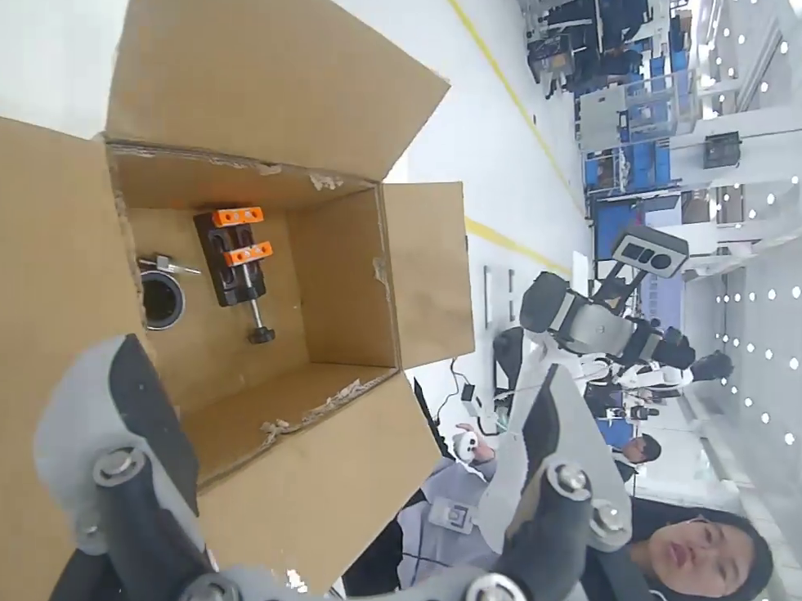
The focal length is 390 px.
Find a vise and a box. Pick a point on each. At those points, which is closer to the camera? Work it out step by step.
Vise: at (237, 266), depth ≈ 45.2 cm
Box: at (260, 54), depth ≈ 23.2 cm
Compare the depths: 23.2 < 45.2
Closer to the camera: box
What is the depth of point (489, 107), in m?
3.16
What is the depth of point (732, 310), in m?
6.09
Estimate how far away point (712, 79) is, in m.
5.25
